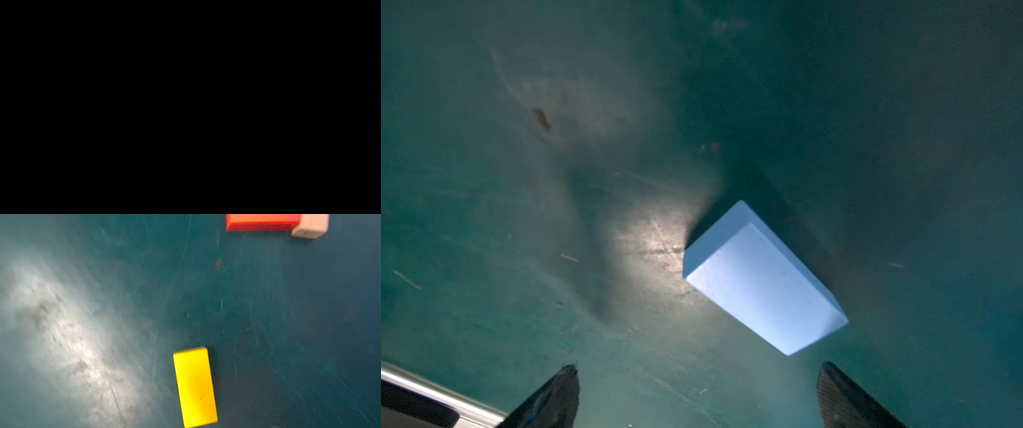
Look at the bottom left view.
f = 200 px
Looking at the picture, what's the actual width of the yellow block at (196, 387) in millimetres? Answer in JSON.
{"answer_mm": 30}
